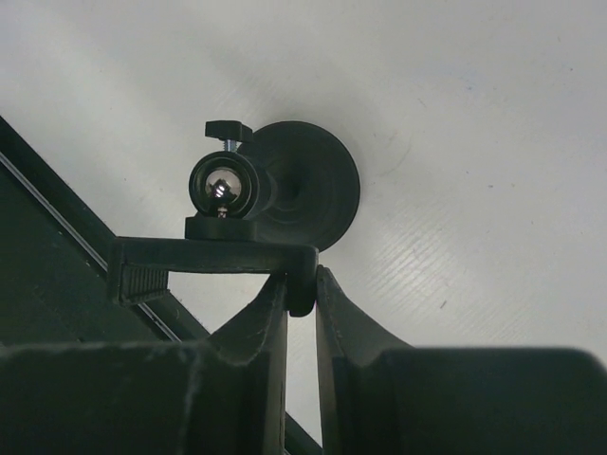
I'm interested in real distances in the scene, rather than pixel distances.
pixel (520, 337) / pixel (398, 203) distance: 14.7 cm.
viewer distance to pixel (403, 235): 30.4 cm.
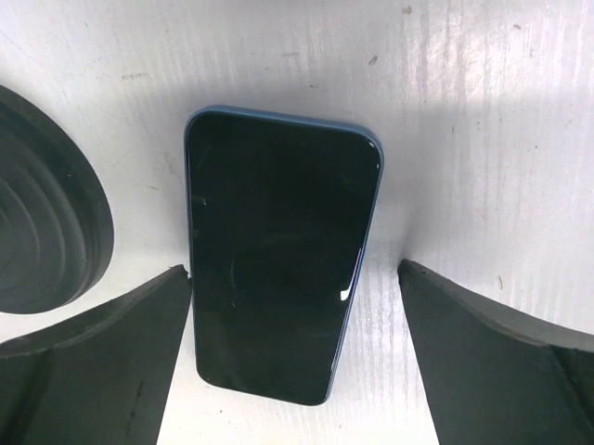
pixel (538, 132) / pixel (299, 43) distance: 8.6 cm.
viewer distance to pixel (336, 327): 16.4 cm.
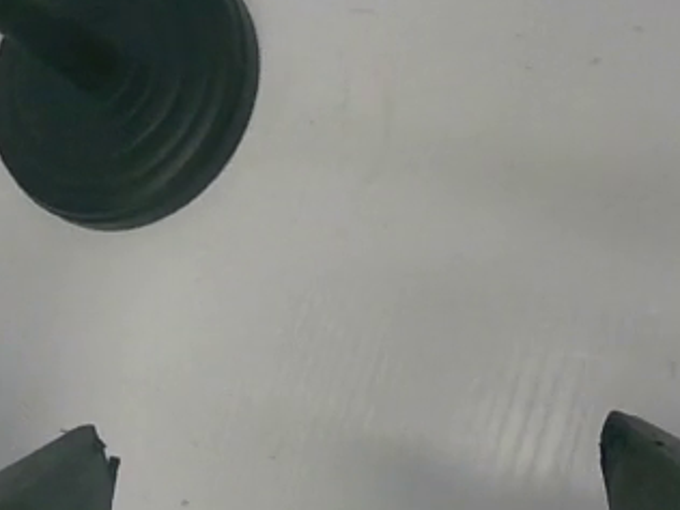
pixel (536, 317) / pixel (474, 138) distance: 6.4 cm.
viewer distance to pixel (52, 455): 12.4 cm.
